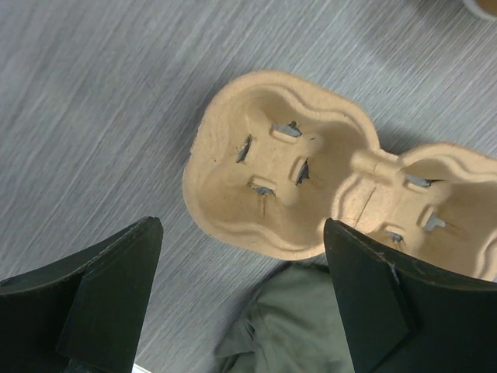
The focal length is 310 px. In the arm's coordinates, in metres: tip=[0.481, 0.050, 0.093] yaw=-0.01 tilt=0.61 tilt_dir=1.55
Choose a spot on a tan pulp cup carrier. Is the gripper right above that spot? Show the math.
Tan pulp cup carrier: pixel (287, 157)
Spot straight below the gripper: (242, 190)
Error right in the image ≈ 0.032 m
Error up in the image ≈ 0.021 m
Image right, in the arm's axes = (cos(yaw), sin(yaw)) = (cos(-0.01), sin(-0.01)) = (1.000, -0.010)
Image up, in the arm's axes = (-sin(yaw), cos(yaw)) = (0.010, 1.000)
Move = error right · image right + error up · image up = 0.032 · (1.000, -0.010) + 0.021 · (0.010, 1.000) = (0.032, 0.021) m
Goal = tip + move = (0.481, 0.050) + (0.032, 0.021) = (0.513, 0.071) m
Length of the move = √(0.032² + 0.021²) = 0.038 m
Lined up (within 0.02 m)? 0.038 ≥ 0.02, so no
